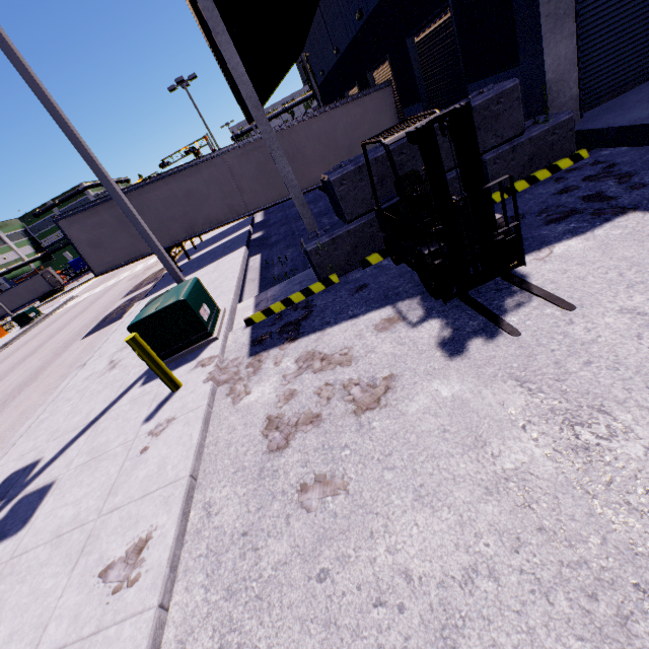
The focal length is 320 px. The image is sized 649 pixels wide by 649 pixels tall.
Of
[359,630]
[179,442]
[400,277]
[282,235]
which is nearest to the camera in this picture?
[359,630]

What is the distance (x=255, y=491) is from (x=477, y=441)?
87.5 inches

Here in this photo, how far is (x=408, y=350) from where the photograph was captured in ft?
13.4

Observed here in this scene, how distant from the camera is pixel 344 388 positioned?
4027 millimetres

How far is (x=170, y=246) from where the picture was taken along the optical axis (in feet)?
48.8

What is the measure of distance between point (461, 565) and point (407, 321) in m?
2.95

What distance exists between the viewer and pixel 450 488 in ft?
8.37

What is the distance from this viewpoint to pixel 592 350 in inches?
117

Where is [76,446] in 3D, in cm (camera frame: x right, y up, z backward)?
(-425, -209, -556)

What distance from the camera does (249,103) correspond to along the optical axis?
6.30 meters

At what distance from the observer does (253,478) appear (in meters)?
3.50

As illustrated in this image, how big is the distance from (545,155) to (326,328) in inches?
229

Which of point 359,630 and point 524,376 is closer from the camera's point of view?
point 359,630

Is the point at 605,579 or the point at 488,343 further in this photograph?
the point at 488,343

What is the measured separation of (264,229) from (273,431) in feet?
53.0

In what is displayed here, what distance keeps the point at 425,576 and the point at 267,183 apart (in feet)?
48.9

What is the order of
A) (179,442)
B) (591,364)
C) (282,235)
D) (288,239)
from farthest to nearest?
(282,235)
(288,239)
(179,442)
(591,364)

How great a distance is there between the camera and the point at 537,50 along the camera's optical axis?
21.7 ft

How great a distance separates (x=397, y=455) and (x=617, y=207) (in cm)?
484

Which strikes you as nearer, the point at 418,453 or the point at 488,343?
the point at 418,453

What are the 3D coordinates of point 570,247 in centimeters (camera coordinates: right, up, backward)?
(329, 103, -435)

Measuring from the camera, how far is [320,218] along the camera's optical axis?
15289mm

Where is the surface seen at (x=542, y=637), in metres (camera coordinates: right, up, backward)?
(1.17, -1.68, -1.74)
